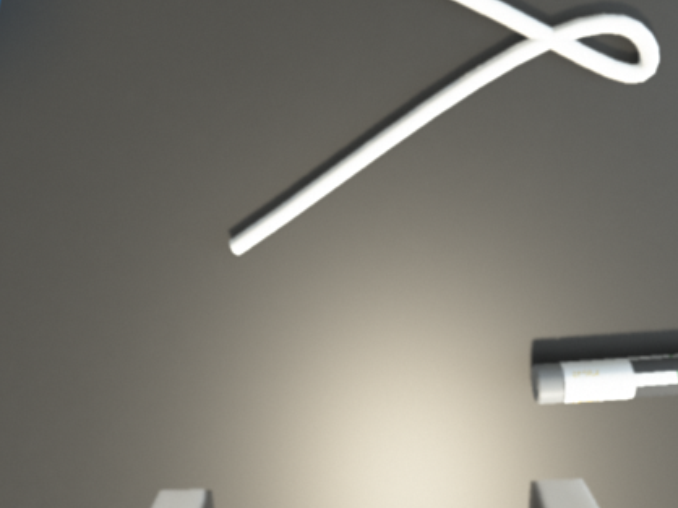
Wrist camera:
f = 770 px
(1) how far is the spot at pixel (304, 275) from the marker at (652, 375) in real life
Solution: Roughly 15.7 cm.
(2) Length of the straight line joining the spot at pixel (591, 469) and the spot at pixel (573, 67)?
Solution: Roughly 19.0 cm.
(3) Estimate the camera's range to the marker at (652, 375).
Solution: Roughly 32.9 cm.
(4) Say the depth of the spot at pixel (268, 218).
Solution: Roughly 32.0 cm.
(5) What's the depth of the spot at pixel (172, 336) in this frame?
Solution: Roughly 34.6 cm.
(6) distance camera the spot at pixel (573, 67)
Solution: Roughly 30.0 cm.
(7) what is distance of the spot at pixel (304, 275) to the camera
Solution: Roughly 33.4 cm.
